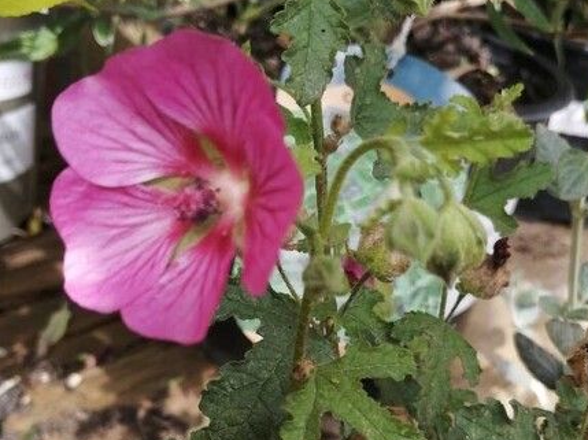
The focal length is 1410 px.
Q: The pink flower in background at pixel (172,184): how wide, in inches? Leave out the unit.
A: 2.0
Q: Work out how far the pink flower petal at pixel (269,207) is from the pink flower in background at pixel (172,184). Measure in inches. Leave out the unit.
A: 1.4
